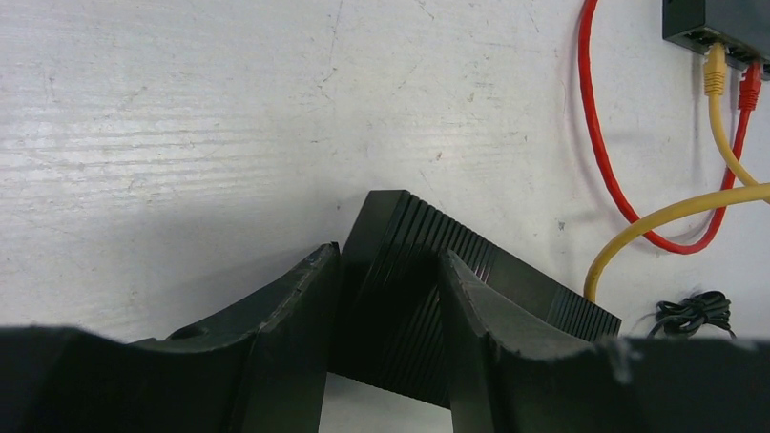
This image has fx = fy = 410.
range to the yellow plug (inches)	10.8
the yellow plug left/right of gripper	right
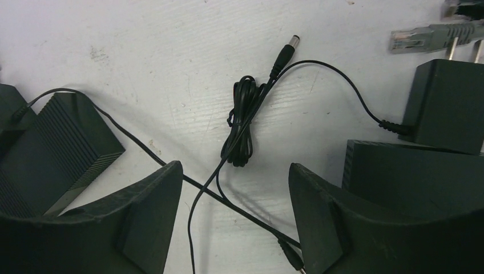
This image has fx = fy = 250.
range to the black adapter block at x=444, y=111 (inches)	5.3
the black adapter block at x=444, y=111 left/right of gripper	right
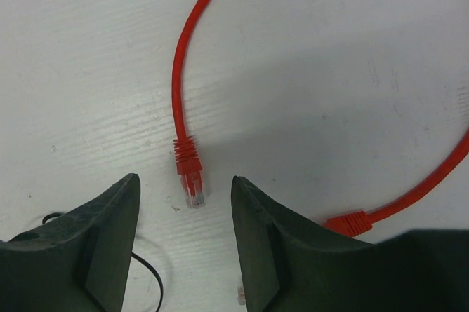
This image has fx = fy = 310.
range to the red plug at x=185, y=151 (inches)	7.3
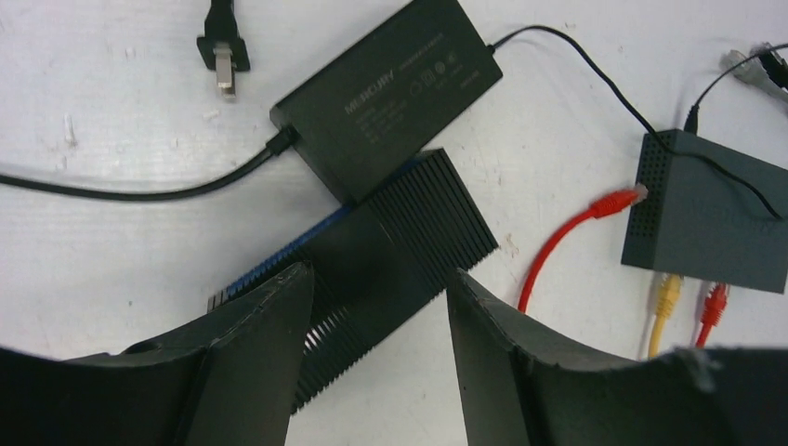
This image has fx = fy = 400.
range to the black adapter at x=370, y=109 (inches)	7.3
